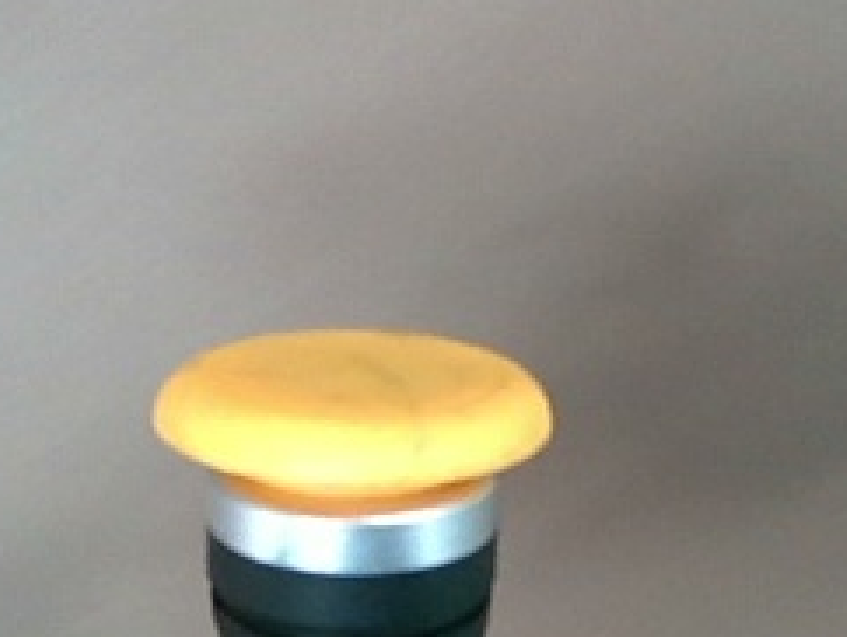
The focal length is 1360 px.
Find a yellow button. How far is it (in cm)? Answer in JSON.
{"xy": [323, 411], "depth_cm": 12.8}
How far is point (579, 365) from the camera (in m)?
0.286
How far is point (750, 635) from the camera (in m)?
0.298
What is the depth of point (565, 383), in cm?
28.6
